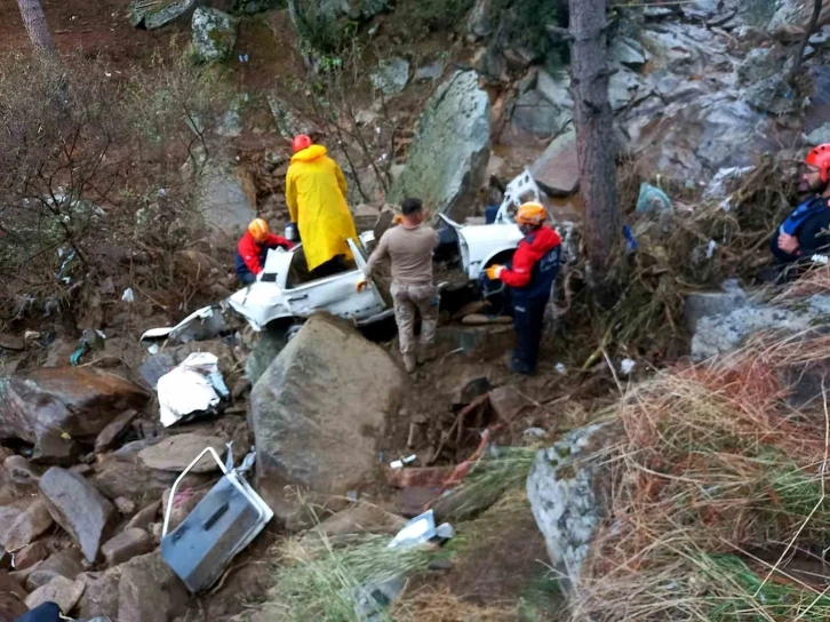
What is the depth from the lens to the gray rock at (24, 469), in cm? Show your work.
Opposite edges: (5, 472), (42, 472)
Actual size parallel to the image plane ~ 35.1 cm
Size in pixels = 42 - 5 = 37 px
Focal length ~ 700 px
Depth = focal length * actual size / size in pixels = 700 * 35.1 / 37 = 664.1 cm
